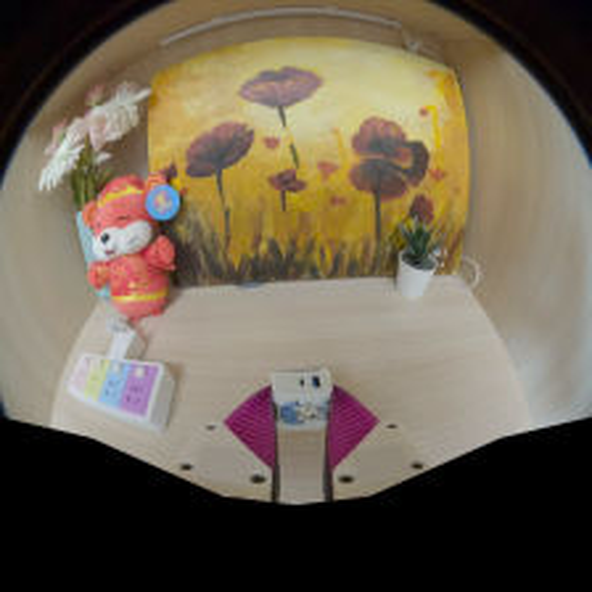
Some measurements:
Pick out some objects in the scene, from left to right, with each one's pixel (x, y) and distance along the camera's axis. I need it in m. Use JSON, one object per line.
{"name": "white power adapter", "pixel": [125, 344], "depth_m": 0.239}
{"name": "red plush toy", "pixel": [136, 262], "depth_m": 0.271}
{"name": "yellow flower painting", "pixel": [292, 157], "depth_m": 0.261}
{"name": "white power adapter", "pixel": [302, 400], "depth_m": 0.132}
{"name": "potted green plant", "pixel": [418, 262], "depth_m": 0.296}

